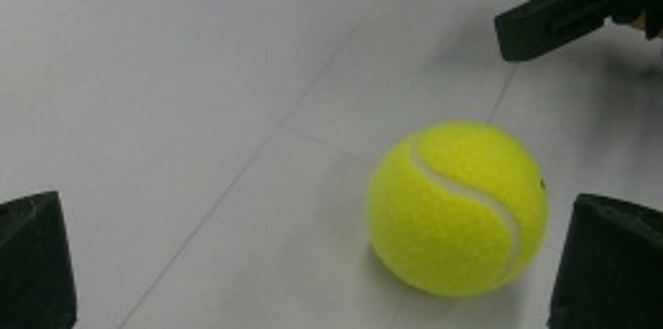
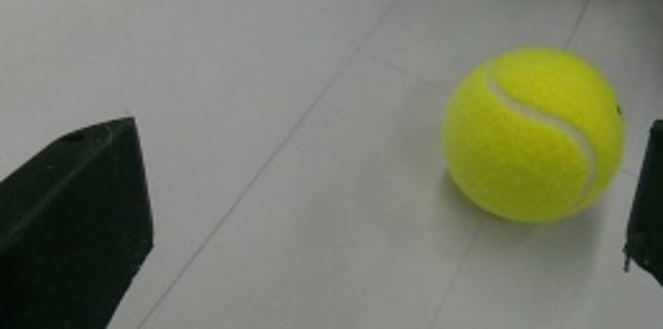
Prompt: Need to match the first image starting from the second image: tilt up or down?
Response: Up.

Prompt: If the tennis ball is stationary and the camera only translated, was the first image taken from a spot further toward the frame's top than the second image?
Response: Yes.

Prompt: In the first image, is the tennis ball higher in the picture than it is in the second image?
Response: No.

